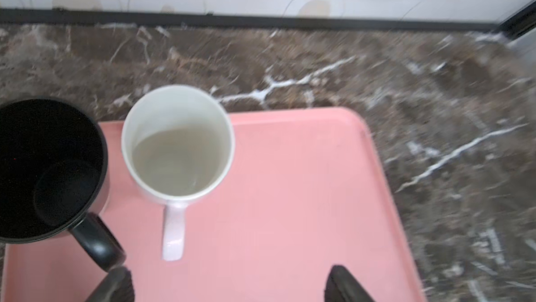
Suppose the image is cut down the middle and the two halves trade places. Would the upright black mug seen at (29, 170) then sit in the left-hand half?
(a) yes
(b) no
(b)
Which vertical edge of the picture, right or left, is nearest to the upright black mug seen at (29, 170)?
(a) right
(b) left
(b)
